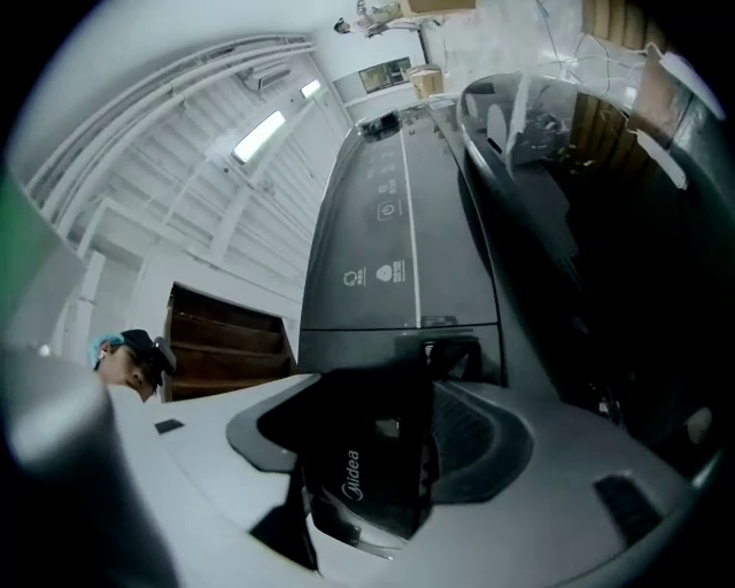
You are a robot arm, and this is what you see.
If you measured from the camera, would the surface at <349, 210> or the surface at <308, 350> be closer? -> the surface at <308, 350>
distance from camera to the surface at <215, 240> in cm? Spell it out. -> one hundred thirty centimetres
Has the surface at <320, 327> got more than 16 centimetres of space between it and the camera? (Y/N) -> N
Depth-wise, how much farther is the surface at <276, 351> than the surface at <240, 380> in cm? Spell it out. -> sixty centimetres
